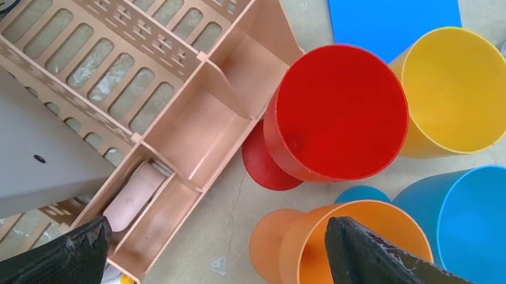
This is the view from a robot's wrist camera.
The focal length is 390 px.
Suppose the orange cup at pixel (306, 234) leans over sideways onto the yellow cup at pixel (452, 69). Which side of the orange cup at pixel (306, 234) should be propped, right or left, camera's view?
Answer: Right
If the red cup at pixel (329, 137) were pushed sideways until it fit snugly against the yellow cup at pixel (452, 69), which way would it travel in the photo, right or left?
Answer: Right
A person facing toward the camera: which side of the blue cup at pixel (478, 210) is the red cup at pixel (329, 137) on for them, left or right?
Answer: Right
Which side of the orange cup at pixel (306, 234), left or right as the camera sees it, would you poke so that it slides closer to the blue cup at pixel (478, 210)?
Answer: Left
